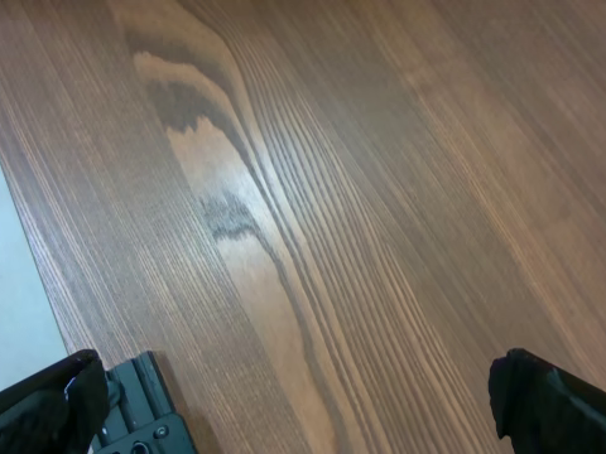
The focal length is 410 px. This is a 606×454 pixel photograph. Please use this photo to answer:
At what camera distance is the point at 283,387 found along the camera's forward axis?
34.8 cm

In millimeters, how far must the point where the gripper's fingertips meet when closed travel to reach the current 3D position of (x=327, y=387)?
280

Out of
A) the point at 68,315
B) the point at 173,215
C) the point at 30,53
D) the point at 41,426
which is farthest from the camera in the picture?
the point at 30,53

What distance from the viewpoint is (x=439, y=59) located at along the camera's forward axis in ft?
1.65

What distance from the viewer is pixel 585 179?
47.8cm

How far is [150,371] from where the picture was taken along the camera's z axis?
32.1 centimetres

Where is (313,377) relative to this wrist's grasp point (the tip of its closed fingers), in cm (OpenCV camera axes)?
(1.0, 9.7, 26.0)

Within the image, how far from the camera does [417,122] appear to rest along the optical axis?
0.46 m

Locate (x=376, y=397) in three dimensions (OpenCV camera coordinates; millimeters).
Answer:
(65, 150, 358)

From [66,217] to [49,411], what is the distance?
336 mm

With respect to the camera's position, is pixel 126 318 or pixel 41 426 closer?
pixel 41 426

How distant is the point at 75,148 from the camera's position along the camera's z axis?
0.39m

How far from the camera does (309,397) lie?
1.145 feet

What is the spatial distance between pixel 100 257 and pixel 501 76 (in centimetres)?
50.3

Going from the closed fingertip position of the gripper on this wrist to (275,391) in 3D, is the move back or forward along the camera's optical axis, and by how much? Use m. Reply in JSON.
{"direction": "forward", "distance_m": 0.251}

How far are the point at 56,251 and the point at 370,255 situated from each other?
0.28 m

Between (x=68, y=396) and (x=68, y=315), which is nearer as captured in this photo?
(x=68, y=396)

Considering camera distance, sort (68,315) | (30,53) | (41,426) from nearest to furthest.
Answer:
1. (41,426)
2. (68,315)
3. (30,53)

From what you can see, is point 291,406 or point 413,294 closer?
point 291,406

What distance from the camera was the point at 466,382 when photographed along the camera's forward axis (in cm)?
37.5

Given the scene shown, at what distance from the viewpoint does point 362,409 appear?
0.35 meters

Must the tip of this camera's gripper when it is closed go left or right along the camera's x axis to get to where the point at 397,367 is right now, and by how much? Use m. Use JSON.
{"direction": "right", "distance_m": 0.085}

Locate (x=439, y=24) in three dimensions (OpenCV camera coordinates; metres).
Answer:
(0.176, -0.261, 0.523)

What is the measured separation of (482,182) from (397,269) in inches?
5.91

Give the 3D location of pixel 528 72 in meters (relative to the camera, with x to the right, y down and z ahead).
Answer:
(0.290, -0.199, 0.521)

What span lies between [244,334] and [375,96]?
0.978 ft

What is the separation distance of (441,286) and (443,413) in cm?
11.5
